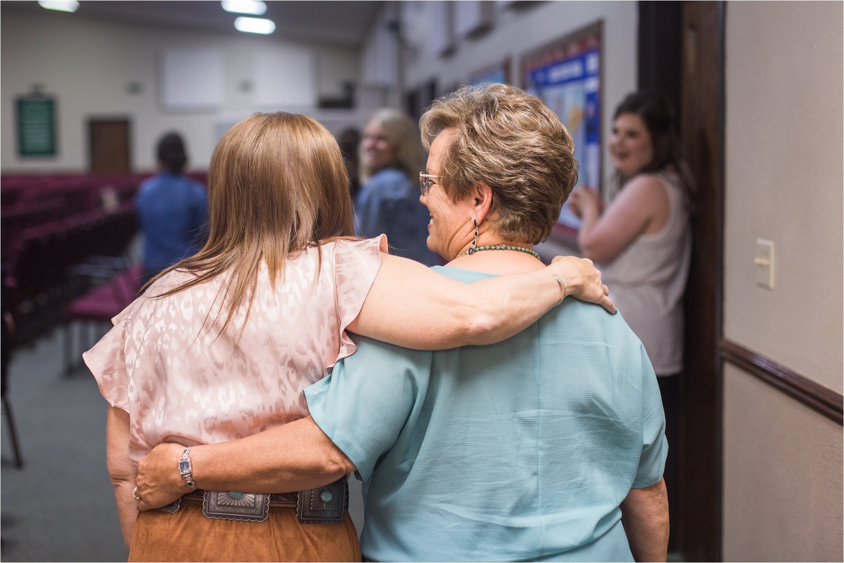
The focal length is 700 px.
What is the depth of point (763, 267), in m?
1.796
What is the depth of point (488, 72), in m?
4.922
